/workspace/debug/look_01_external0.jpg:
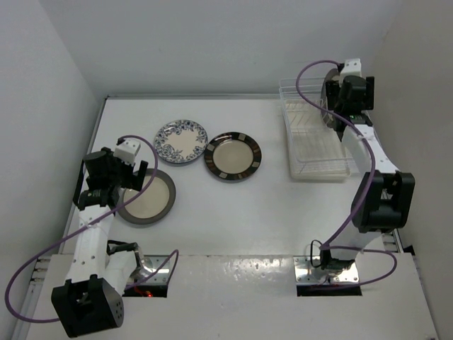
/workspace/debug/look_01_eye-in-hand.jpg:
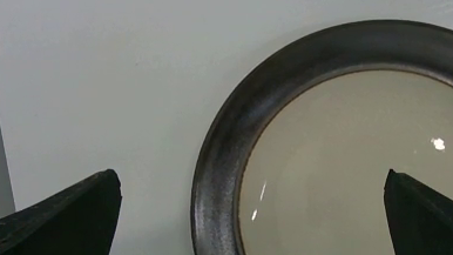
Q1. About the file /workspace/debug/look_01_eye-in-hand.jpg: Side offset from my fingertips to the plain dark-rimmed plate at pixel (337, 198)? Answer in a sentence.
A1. To be in line with the plain dark-rimmed plate at pixel (337, 198), the fingertips should slide 4.7 cm to the right.

